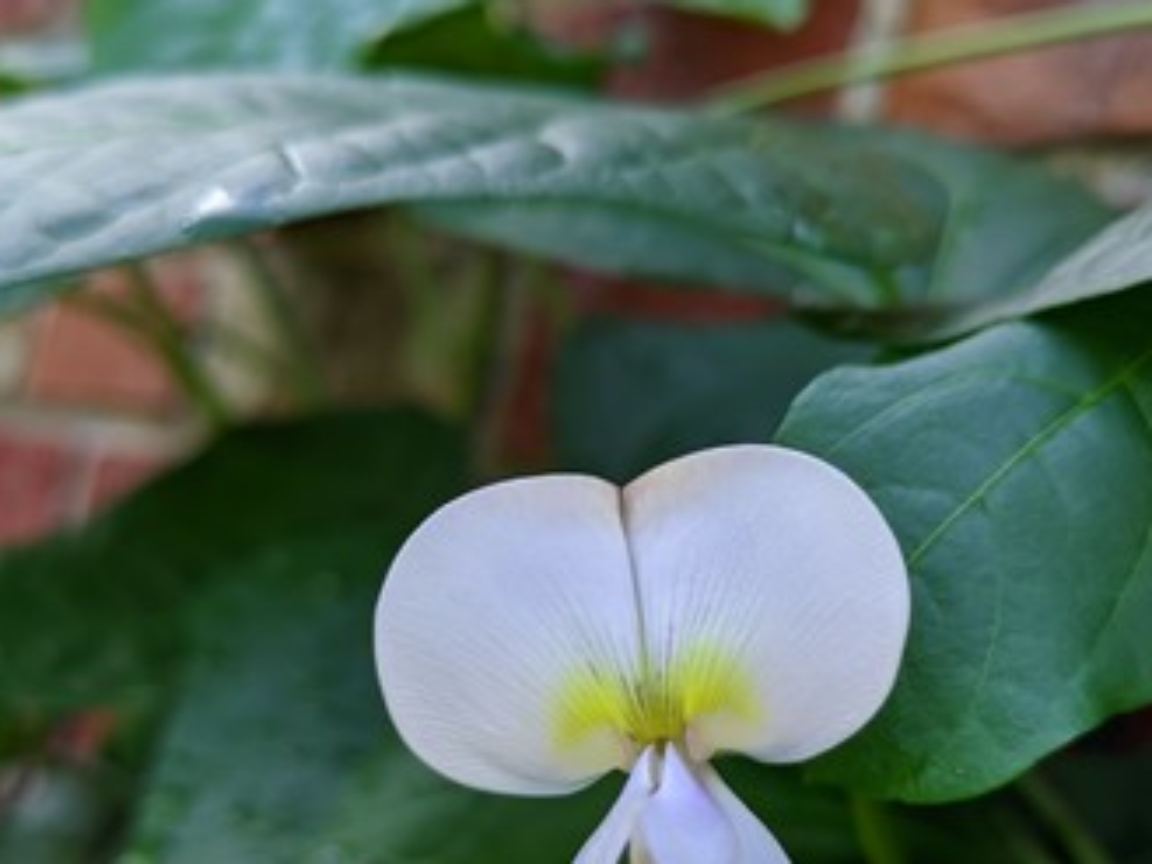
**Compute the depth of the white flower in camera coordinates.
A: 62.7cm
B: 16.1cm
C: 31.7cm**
B

